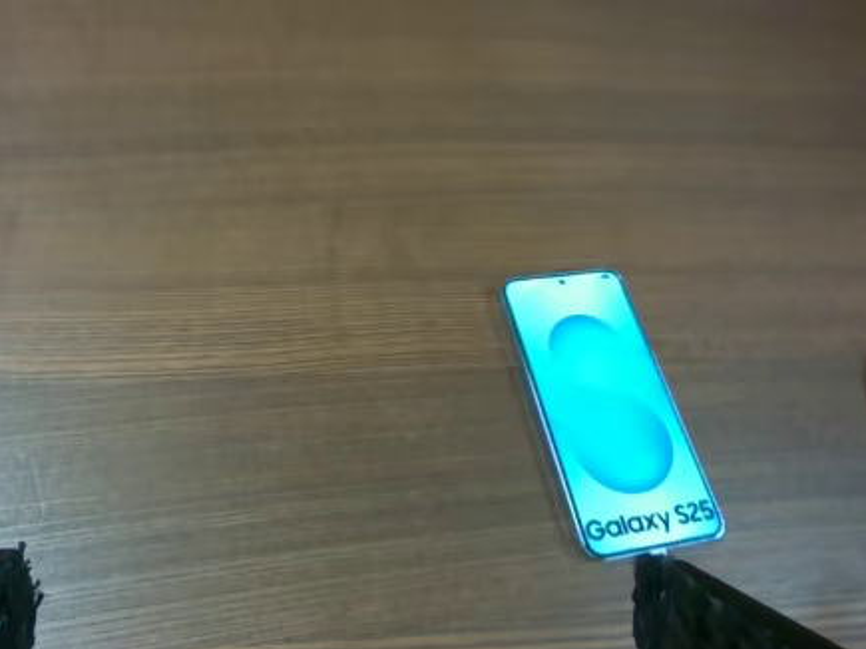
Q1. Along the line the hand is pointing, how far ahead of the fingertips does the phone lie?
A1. Around 18.5cm forward.

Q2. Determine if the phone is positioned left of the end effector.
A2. no

